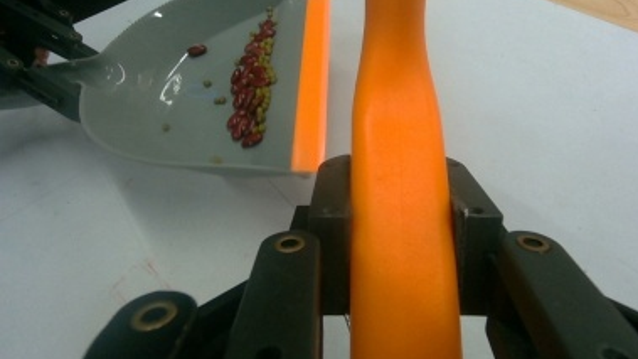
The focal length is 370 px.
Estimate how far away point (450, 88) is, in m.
0.287
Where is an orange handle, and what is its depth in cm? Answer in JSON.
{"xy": [404, 290], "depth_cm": 7.4}
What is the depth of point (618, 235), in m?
0.203
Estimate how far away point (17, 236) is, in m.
0.256
